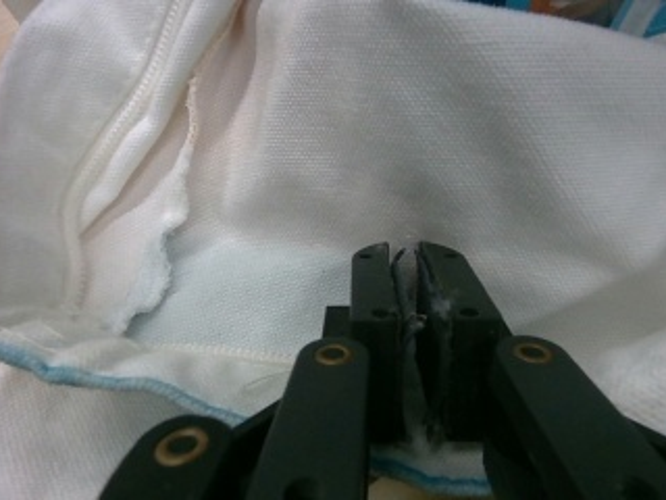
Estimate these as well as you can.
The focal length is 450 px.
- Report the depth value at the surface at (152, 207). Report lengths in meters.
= 0.178
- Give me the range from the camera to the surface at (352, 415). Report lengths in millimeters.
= 63
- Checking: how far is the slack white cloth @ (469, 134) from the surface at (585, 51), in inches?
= 1.4
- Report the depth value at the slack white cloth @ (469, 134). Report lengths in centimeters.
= 12.0
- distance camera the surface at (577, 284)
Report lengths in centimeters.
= 13.5
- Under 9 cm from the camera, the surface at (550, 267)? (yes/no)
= no
